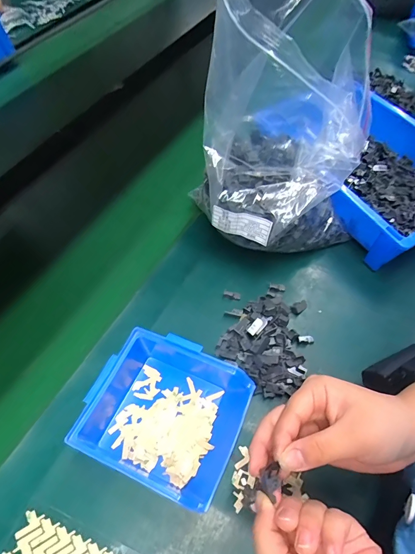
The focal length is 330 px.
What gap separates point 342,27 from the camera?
1.114 feet

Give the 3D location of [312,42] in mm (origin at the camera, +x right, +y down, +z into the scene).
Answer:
(118, -258, 382)

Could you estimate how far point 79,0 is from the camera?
1.028 meters

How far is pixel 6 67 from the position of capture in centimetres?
83.5

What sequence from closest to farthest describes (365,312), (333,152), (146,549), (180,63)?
(146,549) < (333,152) < (365,312) < (180,63)

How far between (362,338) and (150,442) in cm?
27.7

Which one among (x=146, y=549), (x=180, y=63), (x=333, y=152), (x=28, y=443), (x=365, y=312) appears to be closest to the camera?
(x=146, y=549)

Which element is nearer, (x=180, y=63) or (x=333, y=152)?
(x=333, y=152)

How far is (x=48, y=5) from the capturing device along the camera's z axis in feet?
3.311

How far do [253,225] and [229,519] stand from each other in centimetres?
30.6

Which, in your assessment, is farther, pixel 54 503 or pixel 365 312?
pixel 365 312

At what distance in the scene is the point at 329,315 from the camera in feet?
1.364

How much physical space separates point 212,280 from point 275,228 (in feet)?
0.371

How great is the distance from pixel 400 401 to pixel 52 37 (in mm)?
1050

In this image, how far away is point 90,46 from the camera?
85.3 centimetres

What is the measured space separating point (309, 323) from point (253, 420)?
13.9 cm

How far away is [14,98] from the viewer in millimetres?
830

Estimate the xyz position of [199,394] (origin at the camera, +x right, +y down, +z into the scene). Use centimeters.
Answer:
(-0.8, 13.1, 35.7)

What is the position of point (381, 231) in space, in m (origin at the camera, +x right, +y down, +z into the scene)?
(0.216, -0.055, 0.402)

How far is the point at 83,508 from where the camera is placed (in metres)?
0.303

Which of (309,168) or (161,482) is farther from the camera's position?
(309,168)

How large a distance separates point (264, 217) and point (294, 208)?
3.5 cm

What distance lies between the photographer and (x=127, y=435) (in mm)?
338
